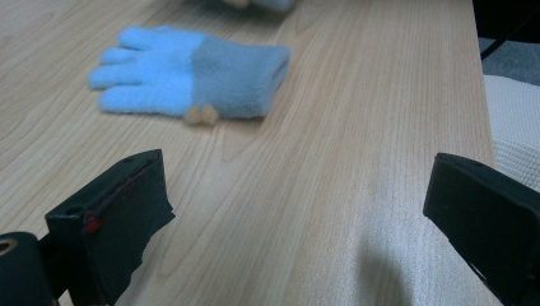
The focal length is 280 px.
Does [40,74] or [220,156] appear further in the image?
[40,74]

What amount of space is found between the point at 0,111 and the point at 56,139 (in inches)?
2.05

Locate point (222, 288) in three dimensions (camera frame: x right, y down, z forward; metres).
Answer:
(-0.018, 0.051, 0.104)

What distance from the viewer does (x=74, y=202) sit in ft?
0.199

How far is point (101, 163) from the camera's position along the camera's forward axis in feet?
0.467

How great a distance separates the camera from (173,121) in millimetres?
159

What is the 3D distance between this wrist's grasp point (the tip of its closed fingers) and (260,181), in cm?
2.4

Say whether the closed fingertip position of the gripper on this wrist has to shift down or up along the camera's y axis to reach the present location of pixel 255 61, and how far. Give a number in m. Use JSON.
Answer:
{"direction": "up", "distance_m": 0.061}

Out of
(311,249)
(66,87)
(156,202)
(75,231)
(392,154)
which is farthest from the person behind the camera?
(66,87)

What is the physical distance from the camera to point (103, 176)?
0.235ft

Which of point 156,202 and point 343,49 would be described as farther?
point 343,49

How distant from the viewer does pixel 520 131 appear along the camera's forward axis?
0.170 metres

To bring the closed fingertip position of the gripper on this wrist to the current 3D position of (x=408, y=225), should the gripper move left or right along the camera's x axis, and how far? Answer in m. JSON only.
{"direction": "right", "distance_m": 0.049}

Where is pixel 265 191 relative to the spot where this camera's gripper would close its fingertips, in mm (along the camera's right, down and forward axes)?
(-12, 11, 16)

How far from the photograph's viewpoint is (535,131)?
0.170 metres

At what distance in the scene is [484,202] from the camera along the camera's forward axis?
69mm

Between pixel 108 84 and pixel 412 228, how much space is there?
0.622 ft

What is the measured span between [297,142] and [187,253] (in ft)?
0.246

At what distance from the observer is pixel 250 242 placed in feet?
0.376

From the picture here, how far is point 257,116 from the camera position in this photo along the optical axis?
159 mm

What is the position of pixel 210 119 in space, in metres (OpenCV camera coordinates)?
(-0.033, -0.019, 0.155)

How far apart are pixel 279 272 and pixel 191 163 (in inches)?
2.69

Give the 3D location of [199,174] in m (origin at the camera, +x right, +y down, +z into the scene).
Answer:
(-0.035, 0.010, 0.136)

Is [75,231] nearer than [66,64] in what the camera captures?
Yes

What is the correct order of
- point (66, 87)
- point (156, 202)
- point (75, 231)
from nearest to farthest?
point (75, 231) < point (156, 202) < point (66, 87)

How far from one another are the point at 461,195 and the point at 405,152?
0.068 metres

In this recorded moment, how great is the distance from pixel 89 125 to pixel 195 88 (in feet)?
0.213
